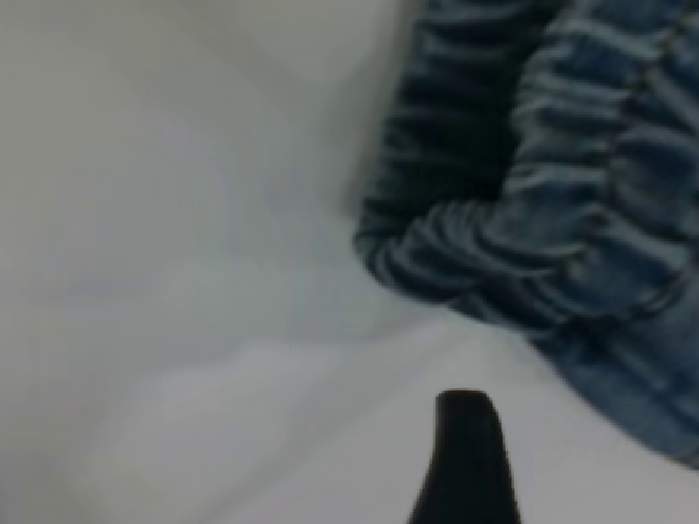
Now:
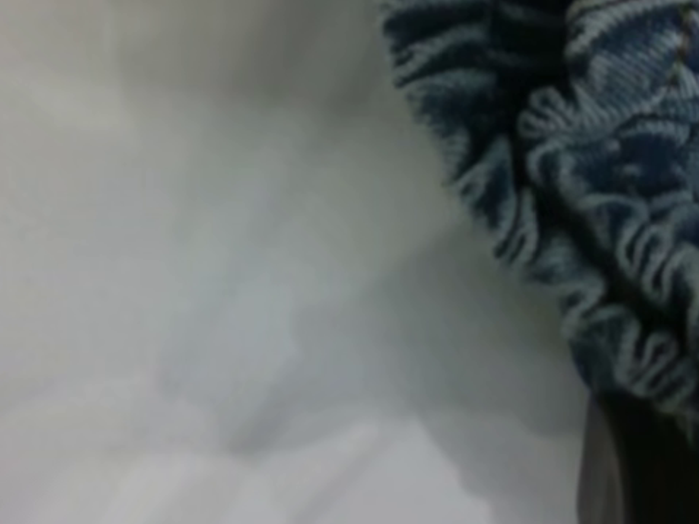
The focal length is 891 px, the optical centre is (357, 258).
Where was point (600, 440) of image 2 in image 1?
on the gripper
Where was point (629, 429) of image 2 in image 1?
on the gripper
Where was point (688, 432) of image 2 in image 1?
on the gripper
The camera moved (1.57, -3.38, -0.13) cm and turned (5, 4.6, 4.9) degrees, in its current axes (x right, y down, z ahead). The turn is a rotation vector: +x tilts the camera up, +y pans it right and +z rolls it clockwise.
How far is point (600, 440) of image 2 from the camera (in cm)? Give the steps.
Same point in image 1: it moves with the camera, so can't triangulate
Depth ≈ 12.0 cm
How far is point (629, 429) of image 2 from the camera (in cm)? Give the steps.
Same point in image 1: it moves with the camera, so can't triangulate
Depth ≈ 11.4 cm
